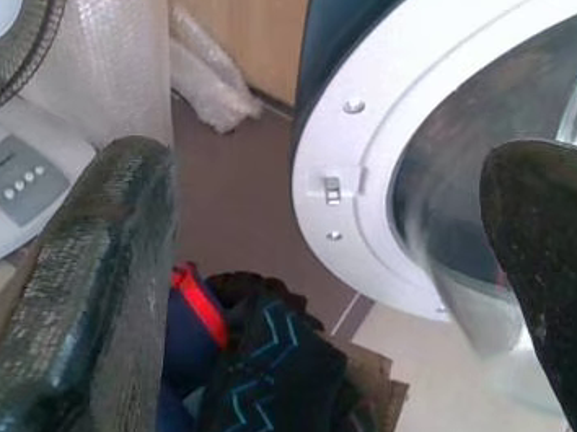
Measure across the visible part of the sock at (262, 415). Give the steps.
True size ≈ 8.6 cm
Opposite edges: (203, 409), (331, 424)
Size in pixels = √((331 − 203)² + (424 − 409)²) = 129 px
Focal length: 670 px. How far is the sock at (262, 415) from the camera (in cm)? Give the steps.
Depth = focal length × true size / size in pixels = 670 × 8.6 / 129 = 44.7 cm
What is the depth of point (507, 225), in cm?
9.7
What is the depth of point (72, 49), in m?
0.843
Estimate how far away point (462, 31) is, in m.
0.324
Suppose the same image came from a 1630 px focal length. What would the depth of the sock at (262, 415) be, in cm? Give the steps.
Depth = focal length × true size / size in pixels = 1630 × 8.6 / 129 = 108.7 cm
